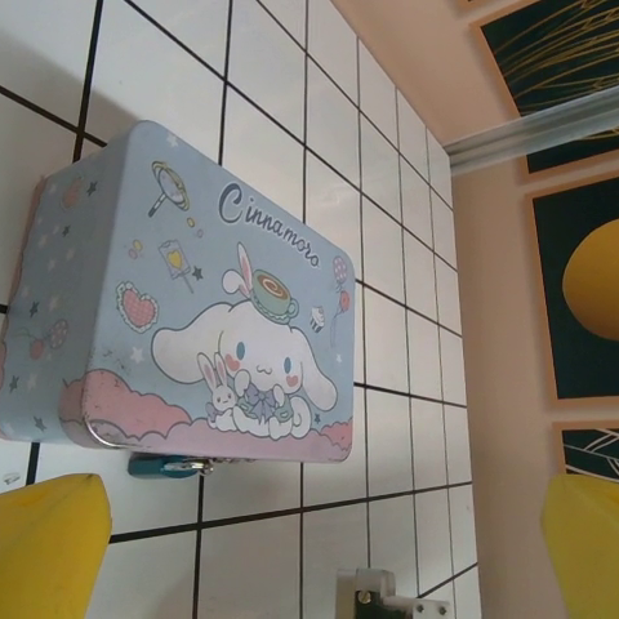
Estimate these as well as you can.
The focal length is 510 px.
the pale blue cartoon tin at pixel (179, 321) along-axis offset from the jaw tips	11.1 centimetres
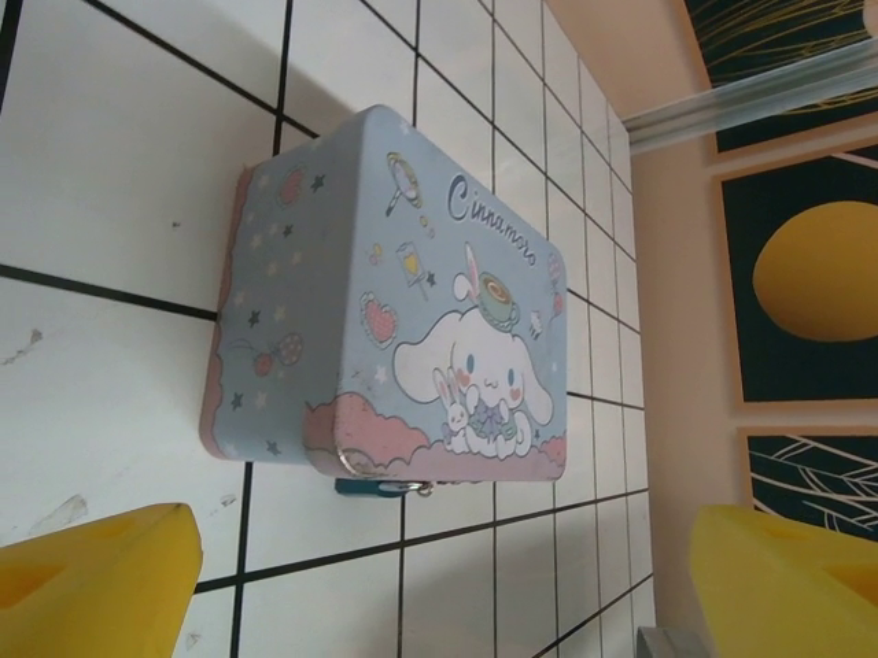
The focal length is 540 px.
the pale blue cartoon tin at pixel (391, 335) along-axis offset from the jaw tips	9.4 centimetres
